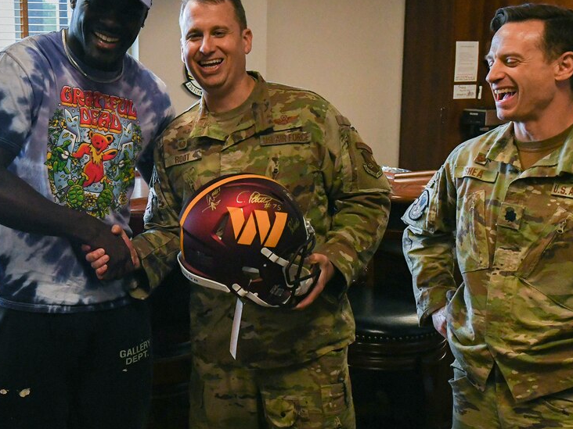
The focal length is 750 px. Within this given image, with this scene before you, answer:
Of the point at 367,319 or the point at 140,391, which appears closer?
the point at 140,391

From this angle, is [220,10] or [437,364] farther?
[437,364]

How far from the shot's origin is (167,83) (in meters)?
4.84

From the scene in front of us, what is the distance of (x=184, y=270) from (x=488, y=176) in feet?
2.27

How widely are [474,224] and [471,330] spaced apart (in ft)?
0.75

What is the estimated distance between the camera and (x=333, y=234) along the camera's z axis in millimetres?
1747

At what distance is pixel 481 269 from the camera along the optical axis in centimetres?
163

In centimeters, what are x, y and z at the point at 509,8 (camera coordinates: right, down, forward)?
(48, -44, 160)

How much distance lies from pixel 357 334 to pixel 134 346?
0.81 m

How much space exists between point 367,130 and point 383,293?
355 cm

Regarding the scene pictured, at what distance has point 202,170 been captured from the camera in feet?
5.74

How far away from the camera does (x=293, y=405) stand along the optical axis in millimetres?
1730

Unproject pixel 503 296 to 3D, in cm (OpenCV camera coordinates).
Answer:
(45, 17, 157)

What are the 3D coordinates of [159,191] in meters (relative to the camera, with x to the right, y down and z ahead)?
(-0.31, -0.06, 1.83)

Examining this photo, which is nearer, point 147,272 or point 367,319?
point 147,272

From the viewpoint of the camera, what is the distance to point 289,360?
1.72 metres

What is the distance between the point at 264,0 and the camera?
16.6 ft

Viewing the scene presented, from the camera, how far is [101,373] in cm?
166

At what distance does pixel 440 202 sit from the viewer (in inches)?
70.8

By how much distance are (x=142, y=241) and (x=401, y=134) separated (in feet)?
15.0

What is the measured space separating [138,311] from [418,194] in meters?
1.16
